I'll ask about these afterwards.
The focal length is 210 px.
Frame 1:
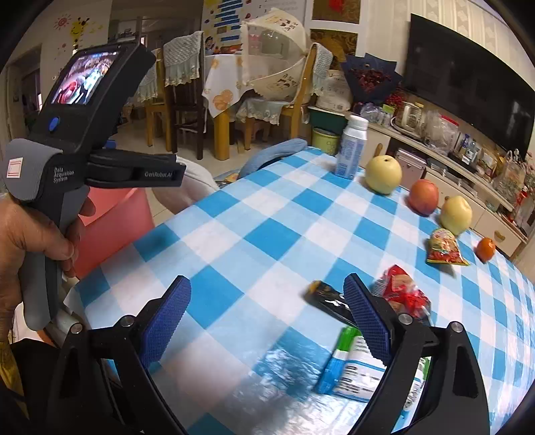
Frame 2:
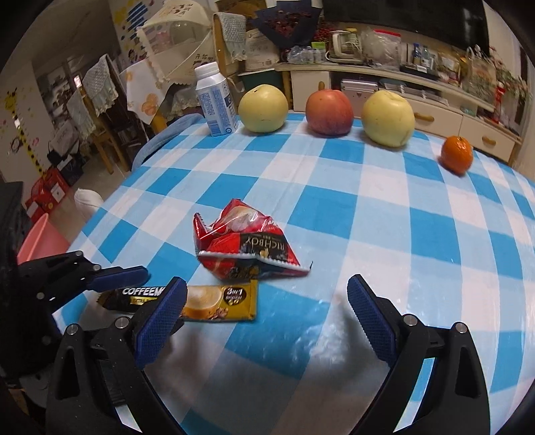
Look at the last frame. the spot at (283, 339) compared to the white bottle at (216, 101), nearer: the spot at (283, 339)
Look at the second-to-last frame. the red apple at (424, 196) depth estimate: 0.326 meters
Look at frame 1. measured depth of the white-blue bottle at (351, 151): 0.379 meters
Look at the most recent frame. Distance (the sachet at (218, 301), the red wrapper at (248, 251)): 0.045 meters
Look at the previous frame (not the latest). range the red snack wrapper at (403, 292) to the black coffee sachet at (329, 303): 0.086 meters
